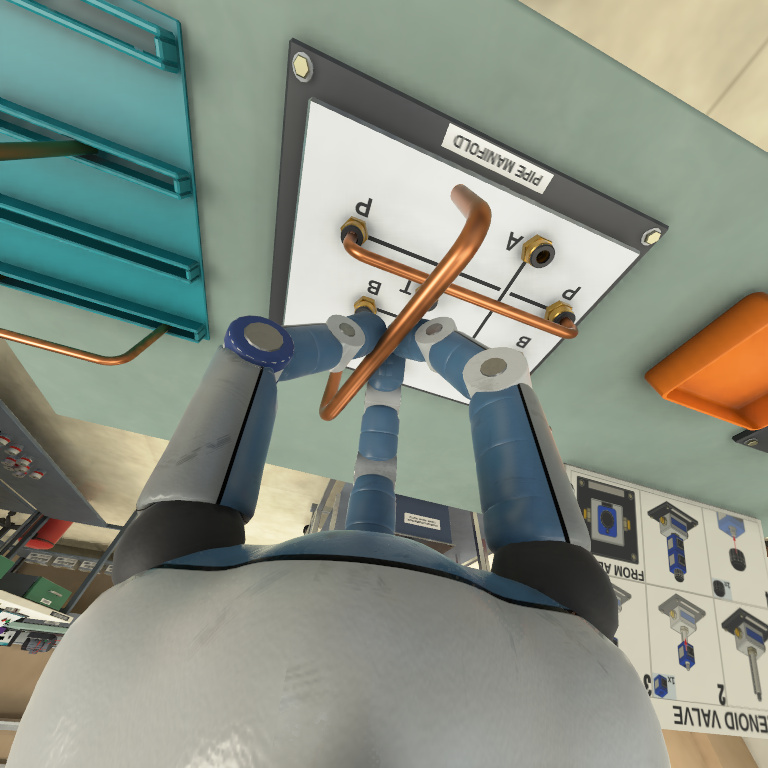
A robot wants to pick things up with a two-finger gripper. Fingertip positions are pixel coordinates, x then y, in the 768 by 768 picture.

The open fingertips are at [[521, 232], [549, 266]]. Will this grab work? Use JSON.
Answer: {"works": true}

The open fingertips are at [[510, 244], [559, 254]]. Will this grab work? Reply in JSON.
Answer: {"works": true}

